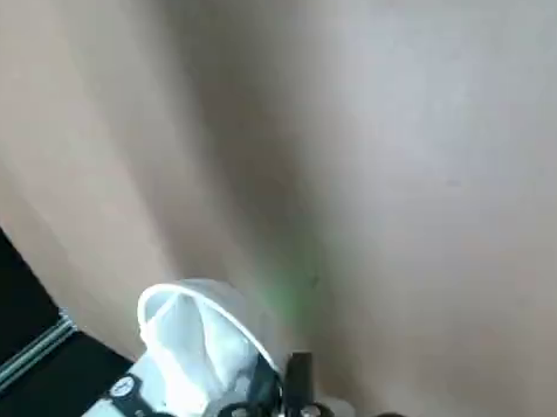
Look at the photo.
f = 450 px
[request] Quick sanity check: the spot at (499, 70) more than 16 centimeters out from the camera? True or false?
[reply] True
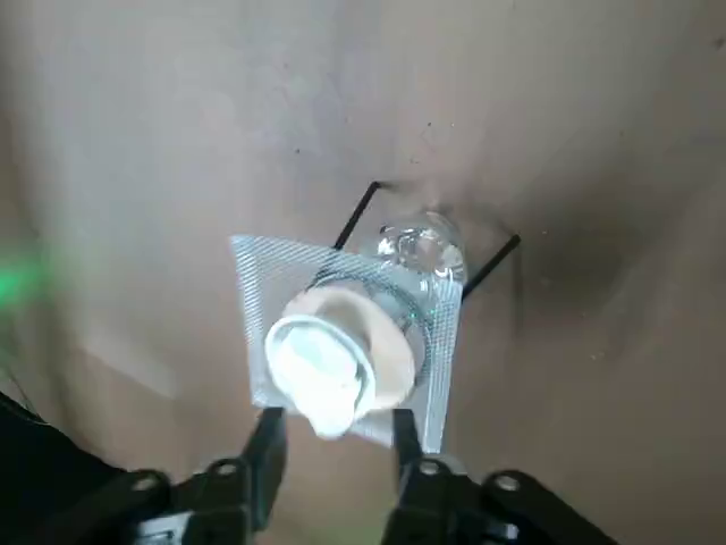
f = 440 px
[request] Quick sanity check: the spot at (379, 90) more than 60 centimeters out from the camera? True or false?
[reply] False
